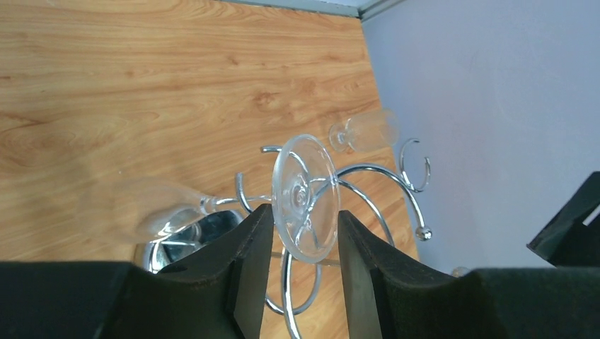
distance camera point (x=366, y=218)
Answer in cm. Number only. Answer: 64.8
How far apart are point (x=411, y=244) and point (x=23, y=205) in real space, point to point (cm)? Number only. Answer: 74.6
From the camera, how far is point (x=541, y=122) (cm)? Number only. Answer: 60.3
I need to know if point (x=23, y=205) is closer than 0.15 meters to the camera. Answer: no
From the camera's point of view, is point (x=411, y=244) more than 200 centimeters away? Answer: no
